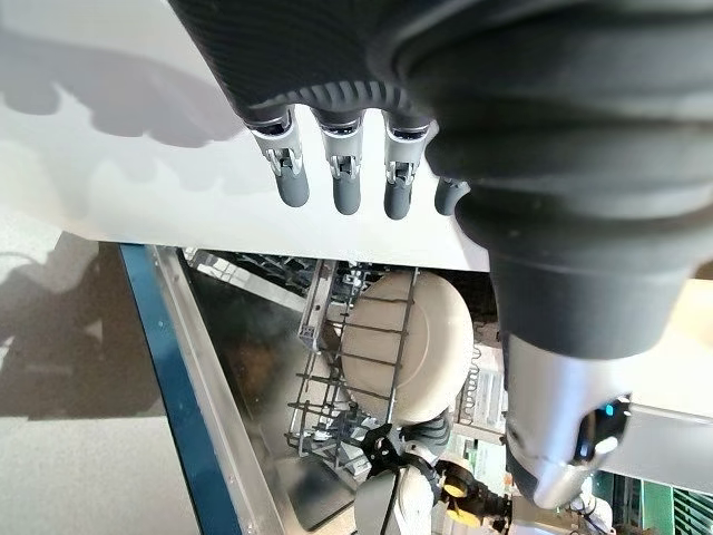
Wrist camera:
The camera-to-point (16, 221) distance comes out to 587 millimeters.
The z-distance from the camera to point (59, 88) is 190 millimeters.
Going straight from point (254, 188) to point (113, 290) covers 629 millimeters.
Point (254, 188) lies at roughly 267 millimeters from the camera.
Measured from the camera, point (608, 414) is 75 millimeters away.
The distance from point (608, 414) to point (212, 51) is 113 millimeters.
